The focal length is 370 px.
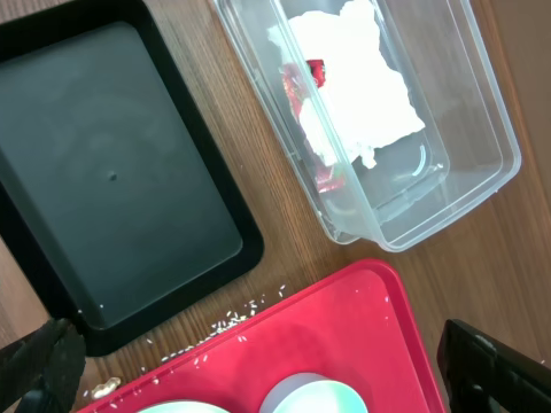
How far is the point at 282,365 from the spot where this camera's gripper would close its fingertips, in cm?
33.5

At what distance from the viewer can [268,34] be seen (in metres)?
0.350

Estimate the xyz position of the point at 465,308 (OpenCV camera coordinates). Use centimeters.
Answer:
(24.8, 13.3, 49.4)

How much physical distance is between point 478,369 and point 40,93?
1.214 ft

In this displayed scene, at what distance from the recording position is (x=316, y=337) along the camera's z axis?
0.414 metres

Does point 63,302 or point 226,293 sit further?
point 226,293

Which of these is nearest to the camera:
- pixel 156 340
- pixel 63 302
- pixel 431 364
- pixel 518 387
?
pixel 518 387

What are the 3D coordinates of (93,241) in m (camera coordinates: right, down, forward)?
(-0.167, 0.032, 0.334)

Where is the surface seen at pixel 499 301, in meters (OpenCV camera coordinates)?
(0.306, 0.129, 0.516)

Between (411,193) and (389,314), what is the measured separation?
0.148 m

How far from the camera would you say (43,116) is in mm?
318

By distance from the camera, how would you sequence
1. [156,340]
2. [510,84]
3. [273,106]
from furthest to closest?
[510,84]
[273,106]
[156,340]

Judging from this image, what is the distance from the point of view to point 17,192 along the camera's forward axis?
31.2cm

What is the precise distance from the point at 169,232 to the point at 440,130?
33.6 centimetres

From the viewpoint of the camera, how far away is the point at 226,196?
1.231ft

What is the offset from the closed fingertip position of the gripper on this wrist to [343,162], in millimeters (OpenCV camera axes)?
(60, -70, 215)

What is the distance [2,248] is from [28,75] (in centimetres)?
15.2

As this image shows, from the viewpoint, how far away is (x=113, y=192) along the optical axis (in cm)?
34.0

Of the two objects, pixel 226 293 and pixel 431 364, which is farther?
pixel 431 364

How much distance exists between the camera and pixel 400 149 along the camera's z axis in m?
0.447

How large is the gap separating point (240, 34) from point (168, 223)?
0.204 metres

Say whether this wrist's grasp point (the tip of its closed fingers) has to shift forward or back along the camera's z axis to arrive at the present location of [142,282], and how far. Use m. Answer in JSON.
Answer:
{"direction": "forward", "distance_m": 0.255}

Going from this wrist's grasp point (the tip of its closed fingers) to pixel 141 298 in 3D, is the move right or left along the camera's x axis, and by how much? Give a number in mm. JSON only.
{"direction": "left", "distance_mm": 123}

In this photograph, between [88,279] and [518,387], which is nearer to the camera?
[518,387]

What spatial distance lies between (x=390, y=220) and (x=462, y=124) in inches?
5.16

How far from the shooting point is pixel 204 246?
37.0 centimetres

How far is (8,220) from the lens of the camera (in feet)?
1.003
